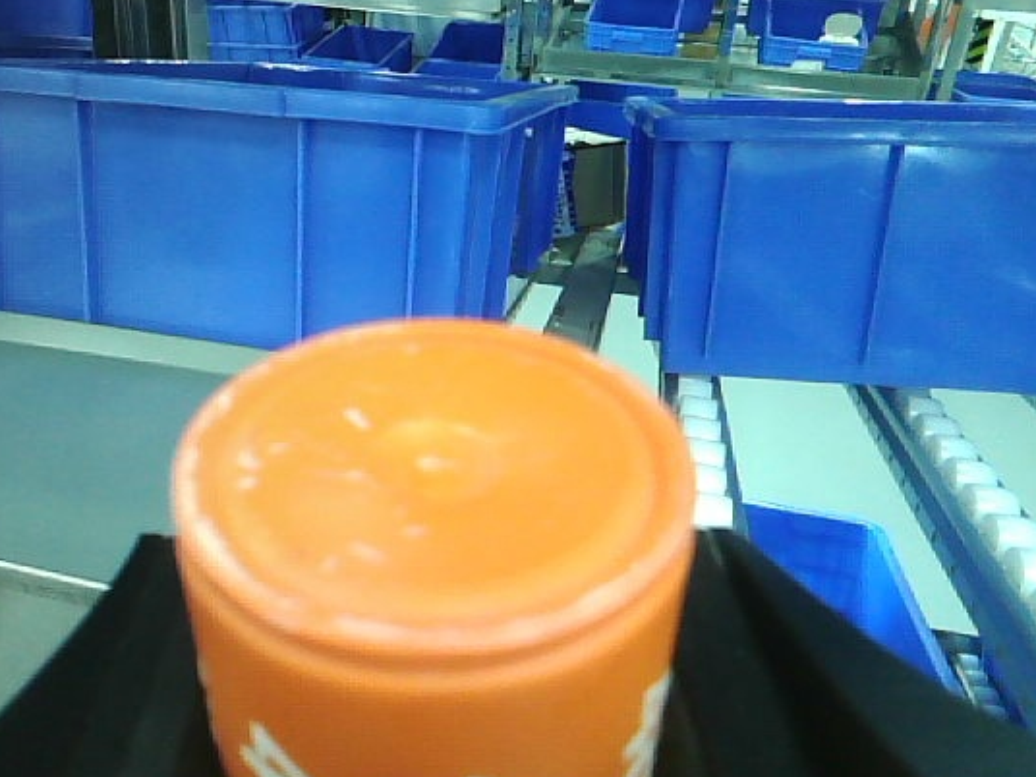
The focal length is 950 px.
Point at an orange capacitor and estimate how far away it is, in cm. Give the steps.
Location: (433, 484)
Opposite edges: (180, 574), (689, 574)
Size in the image = 689 - 180 = 509 px
Physical size: about 4.3 cm
Distance = focal length * physical size / size in the image = 950 * 4.3 / 509 = 8.0 cm
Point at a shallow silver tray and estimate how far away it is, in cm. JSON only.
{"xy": [0, 426], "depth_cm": 47.6}
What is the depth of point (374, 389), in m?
0.09
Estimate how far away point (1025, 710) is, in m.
0.38
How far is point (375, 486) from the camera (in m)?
0.08
